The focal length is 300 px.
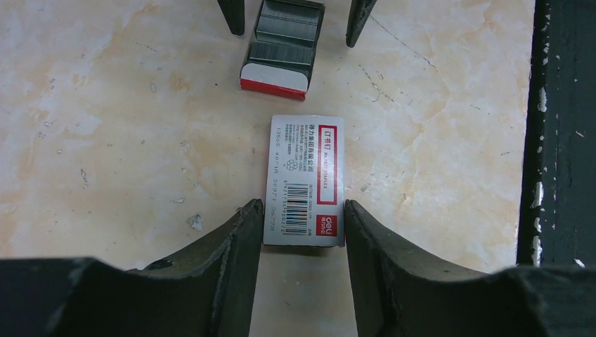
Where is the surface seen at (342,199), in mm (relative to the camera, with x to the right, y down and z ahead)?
(19, 15, 149)

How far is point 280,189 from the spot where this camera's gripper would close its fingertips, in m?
0.01

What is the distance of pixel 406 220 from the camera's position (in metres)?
0.16

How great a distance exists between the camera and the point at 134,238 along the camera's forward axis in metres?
0.15

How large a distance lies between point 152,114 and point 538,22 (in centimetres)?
26.4

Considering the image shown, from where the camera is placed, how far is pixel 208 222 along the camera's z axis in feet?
0.51

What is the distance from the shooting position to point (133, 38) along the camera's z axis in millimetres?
187

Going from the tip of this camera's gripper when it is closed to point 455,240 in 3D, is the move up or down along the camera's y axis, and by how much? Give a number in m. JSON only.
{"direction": "down", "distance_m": 0.019}

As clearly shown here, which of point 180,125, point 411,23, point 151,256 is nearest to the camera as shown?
point 151,256

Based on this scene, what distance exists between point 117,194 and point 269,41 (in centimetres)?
12.1

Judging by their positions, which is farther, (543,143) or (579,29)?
(579,29)

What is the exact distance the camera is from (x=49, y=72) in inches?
6.94

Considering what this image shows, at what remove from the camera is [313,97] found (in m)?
0.18

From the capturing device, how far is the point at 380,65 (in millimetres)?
192

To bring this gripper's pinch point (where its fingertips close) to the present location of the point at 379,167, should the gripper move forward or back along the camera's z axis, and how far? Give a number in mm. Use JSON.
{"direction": "forward", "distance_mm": 20}

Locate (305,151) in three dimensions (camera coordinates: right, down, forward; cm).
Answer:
(0.1, -0.9, 15.7)

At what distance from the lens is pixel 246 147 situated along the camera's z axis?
0.17 m

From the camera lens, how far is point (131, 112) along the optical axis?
0.17 m

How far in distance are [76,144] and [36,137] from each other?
0.02 m

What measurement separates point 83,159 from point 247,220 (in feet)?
0.36

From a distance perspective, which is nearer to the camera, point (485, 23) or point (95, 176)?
point (95, 176)

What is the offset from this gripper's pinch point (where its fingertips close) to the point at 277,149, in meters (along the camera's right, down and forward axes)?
(-0.013, -0.029, 0.009)

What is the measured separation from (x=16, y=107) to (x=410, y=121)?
225 millimetres

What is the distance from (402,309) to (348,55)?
0.542 feet

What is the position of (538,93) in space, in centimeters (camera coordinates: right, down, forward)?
(15.0, -4.8, 19.1)

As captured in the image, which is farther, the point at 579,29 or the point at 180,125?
the point at 579,29

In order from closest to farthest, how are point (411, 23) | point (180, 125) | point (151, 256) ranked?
point (151, 256)
point (180, 125)
point (411, 23)
